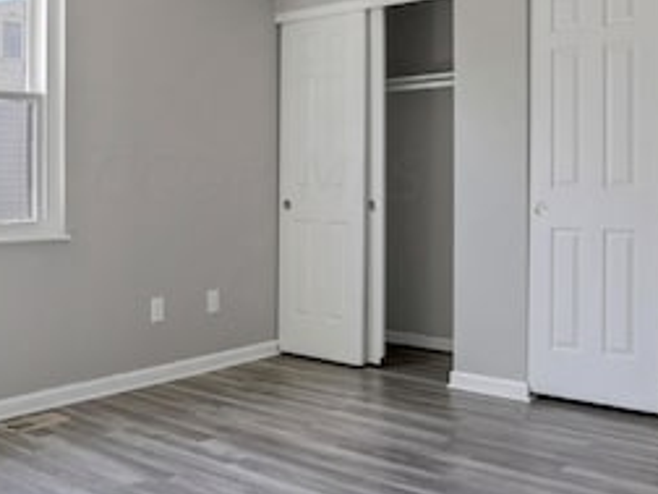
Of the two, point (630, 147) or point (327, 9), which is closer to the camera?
point (630, 147)

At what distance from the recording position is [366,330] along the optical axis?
521cm

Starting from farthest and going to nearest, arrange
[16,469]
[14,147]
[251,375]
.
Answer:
1. [251,375]
2. [14,147]
3. [16,469]

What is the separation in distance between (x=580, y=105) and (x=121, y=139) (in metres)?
2.38

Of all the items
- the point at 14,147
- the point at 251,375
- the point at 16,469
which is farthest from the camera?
the point at 251,375

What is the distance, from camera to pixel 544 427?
4.01m

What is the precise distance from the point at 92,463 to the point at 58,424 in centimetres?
61

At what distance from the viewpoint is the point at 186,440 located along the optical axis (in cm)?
366

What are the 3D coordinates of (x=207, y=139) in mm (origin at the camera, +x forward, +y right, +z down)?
(4918, -732, -643)

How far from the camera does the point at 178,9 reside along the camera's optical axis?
185 inches

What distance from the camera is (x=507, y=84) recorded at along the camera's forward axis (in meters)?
4.46

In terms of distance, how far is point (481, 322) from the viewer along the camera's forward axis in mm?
4645

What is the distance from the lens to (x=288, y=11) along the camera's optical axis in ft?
17.3

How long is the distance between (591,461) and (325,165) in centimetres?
242

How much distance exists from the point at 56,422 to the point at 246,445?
37.7 inches

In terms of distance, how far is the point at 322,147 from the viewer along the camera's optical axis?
17.2 ft

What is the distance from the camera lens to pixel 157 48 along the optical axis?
15.0ft

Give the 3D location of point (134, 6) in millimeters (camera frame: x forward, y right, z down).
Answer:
(4429, -1070, -1318)

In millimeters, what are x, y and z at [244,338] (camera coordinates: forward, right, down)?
(5286, -545, 560)

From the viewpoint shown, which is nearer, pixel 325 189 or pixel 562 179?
pixel 562 179

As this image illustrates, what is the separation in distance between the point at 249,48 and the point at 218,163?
779mm

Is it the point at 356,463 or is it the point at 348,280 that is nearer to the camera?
the point at 356,463

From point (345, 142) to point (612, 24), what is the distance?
1.67 m
